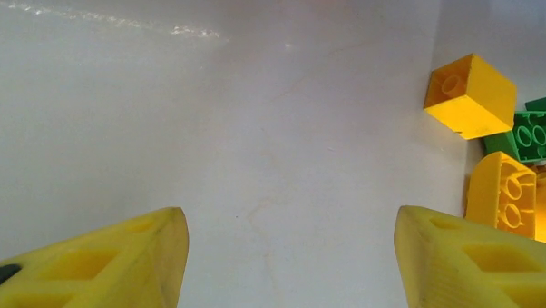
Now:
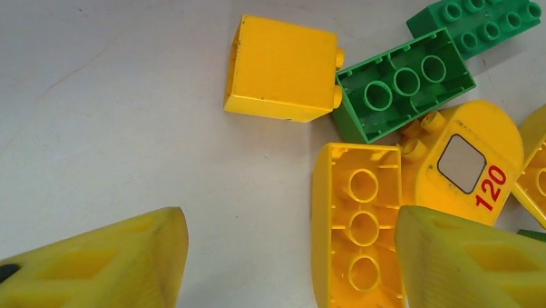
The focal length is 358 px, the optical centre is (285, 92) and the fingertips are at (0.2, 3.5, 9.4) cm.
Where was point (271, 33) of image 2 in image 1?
[486, 69]
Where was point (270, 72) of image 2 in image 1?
[485, 91]
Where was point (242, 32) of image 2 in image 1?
[472, 62]
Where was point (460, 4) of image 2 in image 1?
out of view
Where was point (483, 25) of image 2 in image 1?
out of view
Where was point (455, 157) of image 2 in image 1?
out of view
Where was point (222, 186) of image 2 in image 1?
[415, 158]
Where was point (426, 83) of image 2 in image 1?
out of view
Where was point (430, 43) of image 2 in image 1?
out of view
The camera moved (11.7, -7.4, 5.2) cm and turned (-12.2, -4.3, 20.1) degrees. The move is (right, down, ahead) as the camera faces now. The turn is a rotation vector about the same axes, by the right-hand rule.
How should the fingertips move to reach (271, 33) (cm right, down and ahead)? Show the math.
In image 1: (486, 69)
Lens distortion: small
Corrected for the turn = (486, 69) rotated by (12.2, 4.3, -20.1) degrees = (499, -93)
Shift in x = 499 − 271 = 228 px
Pixels from centre = 499 − 285 = 214 px
Depth = (focal length × move right − pixels from centre × move ahead) ÷ shift = (358 × 11.7 − 214 × 5.2) ÷ 228 = (4188.6 − 1112.8) ÷ 228 = 3075.8 ÷ 228 = 13.5 cm
Right of the camera = (x − centre x) × depth ÷ focal length = (271 − 285) × 13.5 ÷ 358 = -0.5 cm
Down from the camera = (y − centre y) × depth ÷ focal length = (33 − 92) × 13.5 ÷ 358 = -2.2 cm
Offset = (right, down, depth) − fingertips = (-0.5, -2.2, 13.5) − (0.2, 3.5, 9.4) = (-0.7, -5.7, 4.1) cm
Between the fingers? no
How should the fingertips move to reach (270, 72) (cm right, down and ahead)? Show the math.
In image 1: (485, 91)
Lens distortion: small
Corrected for the turn = (485, 91) rotated by (12.2, 4.3, -20.1) degrees = (504, -68)
Shift in x = 504 − 270 = 234 px
Pixels from centre = 504 − 285 = 219 px
Depth = (focal length × move right − pixels from centre × move ahead) ÷ shift = (358 × 11.7 − 219 × 5.2) ÷ 234 = (4188.6 − 1138.8) ÷ 234 = 3049.8 ÷ 234 = 13.0 cm
Right of the camera = (x − centre x) × depth ÷ focal length = (270 − 285) × 13.0 ÷ 358 = -0.5 cm
Down from the camera = (y − centre y) × depth ÷ focal length = (72 − 92) × 13.0 ÷ 358 = -0.7 cm
Offset = (right, down, depth) − fingertips = (-0.5, -0.7, 13.0) − (0.2, 3.5, 9.4) = (-0.7, -4.2, 3.6) cm
Between the fingers? no
